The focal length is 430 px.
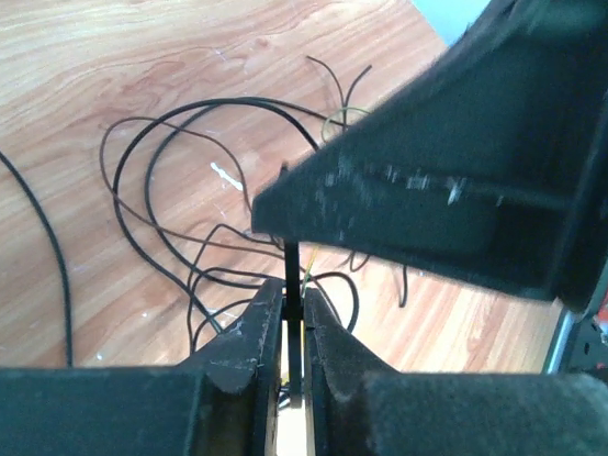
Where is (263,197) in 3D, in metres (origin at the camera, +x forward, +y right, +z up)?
(0.121, -0.011, 0.009)

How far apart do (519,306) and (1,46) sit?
1.441 ft

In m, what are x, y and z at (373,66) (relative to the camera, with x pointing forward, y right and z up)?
(0.422, 0.067, 0.157)

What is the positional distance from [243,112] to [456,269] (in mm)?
236

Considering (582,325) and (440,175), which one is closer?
(440,175)

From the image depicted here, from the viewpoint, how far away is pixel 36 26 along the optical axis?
0.250 m

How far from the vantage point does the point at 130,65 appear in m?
0.274

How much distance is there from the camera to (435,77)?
0.335 ft

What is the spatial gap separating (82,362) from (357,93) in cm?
30.8

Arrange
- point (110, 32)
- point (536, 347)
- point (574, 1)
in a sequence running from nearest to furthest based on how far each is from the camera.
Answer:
point (574, 1), point (110, 32), point (536, 347)

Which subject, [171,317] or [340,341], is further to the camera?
[171,317]

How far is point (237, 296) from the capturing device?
25.2 cm

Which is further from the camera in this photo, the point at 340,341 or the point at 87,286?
the point at 87,286

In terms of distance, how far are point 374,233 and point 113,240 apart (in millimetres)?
163

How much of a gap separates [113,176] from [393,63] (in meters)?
0.316

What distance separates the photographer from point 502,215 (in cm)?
11.1

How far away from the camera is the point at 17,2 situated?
0.250m

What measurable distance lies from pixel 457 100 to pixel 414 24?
45.3 cm

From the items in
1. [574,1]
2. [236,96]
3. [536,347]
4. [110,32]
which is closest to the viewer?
[574,1]

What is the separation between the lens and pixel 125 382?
0.109 ft

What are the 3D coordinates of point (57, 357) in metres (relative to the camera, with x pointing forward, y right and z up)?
(0.192, -0.114, -0.060)

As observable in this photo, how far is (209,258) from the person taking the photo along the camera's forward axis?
252 mm

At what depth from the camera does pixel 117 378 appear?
0.034 meters
